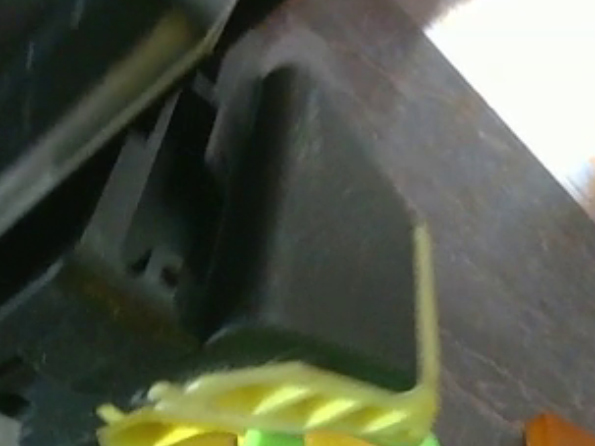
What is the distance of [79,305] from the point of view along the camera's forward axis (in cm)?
8.8

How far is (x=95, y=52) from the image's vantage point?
0.227ft

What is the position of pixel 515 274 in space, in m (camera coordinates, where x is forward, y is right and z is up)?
(0.558, 0.156, -0.036)

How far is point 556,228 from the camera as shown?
25.05 inches

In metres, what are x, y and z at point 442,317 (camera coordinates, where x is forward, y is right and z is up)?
(0.481, 0.089, -0.058)

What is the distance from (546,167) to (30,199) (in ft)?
2.196

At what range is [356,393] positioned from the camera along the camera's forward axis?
10.6 cm

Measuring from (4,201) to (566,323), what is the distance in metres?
0.528

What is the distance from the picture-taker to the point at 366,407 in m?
0.112

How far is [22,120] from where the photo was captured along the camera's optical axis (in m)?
0.075

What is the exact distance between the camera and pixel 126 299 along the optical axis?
3.46 inches

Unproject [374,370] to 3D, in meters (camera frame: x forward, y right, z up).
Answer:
(0.103, 0.010, -0.019)

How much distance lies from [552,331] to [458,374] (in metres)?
0.118

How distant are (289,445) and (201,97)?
5.4cm

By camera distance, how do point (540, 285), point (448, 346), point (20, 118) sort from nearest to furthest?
point (20, 118) < point (448, 346) < point (540, 285)

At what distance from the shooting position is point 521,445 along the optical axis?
0.448 metres

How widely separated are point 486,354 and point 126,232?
419mm

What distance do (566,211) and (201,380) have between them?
0.620m

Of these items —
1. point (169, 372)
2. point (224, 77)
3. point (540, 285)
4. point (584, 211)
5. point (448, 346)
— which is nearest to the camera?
point (169, 372)

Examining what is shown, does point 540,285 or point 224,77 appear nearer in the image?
point 224,77

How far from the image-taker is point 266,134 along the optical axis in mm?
119

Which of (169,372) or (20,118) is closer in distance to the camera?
(20,118)

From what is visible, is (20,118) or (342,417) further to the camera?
(342,417)
